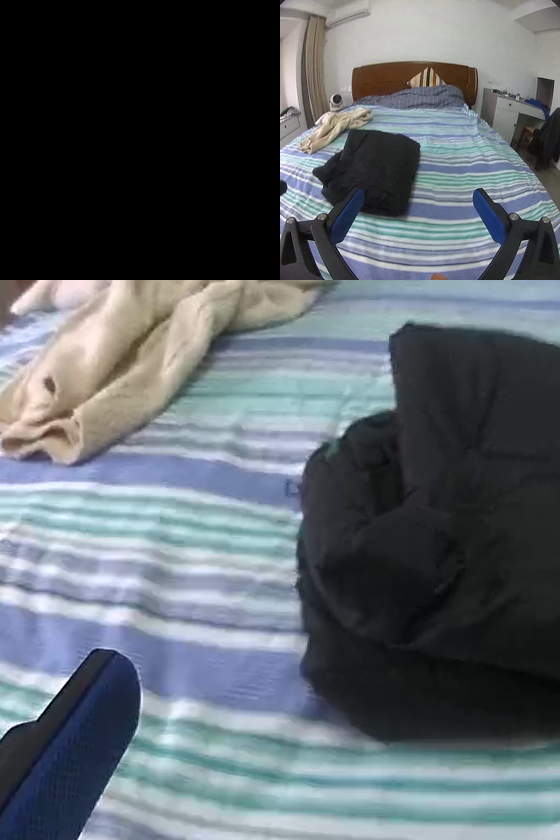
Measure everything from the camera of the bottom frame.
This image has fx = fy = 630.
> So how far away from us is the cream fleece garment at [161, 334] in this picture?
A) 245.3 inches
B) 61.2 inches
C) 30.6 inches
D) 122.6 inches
C) 30.6 inches
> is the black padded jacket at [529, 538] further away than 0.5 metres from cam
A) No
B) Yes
A) No
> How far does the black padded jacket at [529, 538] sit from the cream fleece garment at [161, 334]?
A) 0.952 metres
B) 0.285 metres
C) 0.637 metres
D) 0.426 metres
C) 0.637 metres
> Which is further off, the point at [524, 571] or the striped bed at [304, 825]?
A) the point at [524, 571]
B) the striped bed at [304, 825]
B) the striped bed at [304, 825]
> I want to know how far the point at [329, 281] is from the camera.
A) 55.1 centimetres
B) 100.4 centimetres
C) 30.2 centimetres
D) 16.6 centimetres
B) 100.4 centimetres
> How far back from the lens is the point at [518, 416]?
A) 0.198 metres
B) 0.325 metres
B) 0.325 metres
